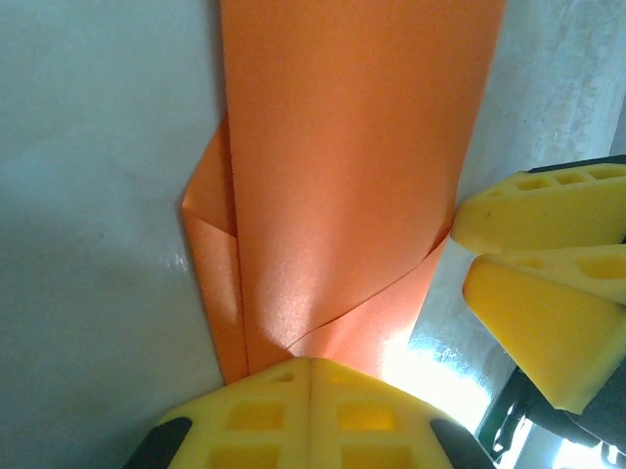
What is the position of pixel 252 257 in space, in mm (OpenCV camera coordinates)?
(-10, 4, 72)

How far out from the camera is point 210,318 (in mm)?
69

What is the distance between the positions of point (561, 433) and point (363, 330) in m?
0.35

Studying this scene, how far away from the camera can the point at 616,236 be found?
0.413 feet

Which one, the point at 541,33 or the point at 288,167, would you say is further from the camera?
the point at 541,33

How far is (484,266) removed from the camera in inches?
4.03

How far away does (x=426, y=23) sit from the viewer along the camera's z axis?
0.306ft

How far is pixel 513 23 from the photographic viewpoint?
5.37 inches

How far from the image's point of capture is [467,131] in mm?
128

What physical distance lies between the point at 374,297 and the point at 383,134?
1.81 inches

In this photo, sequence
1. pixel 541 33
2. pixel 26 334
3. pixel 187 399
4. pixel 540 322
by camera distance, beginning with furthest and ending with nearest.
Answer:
pixel 541 33 → pixel 540 322 → pixel 187 399 → pixel 26 334

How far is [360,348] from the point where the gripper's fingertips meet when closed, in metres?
0.03

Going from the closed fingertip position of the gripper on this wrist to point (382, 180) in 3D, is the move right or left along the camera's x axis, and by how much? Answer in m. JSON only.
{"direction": "right", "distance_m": 0.019}

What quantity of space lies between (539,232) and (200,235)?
0.397 feet

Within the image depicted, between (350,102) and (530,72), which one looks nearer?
(350,102)

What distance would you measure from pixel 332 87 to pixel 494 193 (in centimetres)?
9.1

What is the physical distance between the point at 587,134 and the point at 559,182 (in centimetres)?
22.4

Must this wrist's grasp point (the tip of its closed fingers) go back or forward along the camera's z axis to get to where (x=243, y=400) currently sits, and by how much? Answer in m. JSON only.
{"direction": "back", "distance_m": 0.022}

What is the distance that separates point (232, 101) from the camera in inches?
2.37

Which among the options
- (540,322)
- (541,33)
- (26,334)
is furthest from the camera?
(541,33)

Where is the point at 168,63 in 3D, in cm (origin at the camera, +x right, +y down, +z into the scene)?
(-1.9, -2.4, 5.2)

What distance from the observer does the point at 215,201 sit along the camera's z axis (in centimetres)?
6.3

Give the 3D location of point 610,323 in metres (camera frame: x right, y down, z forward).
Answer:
(0.063, 0.018, 0.079)

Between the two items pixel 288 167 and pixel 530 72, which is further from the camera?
pixel 530 72

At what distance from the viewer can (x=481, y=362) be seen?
9.56 inches

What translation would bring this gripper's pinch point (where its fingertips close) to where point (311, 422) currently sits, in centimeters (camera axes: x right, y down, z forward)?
(0.0, -0.4, -3.1)

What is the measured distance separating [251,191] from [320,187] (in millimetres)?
18
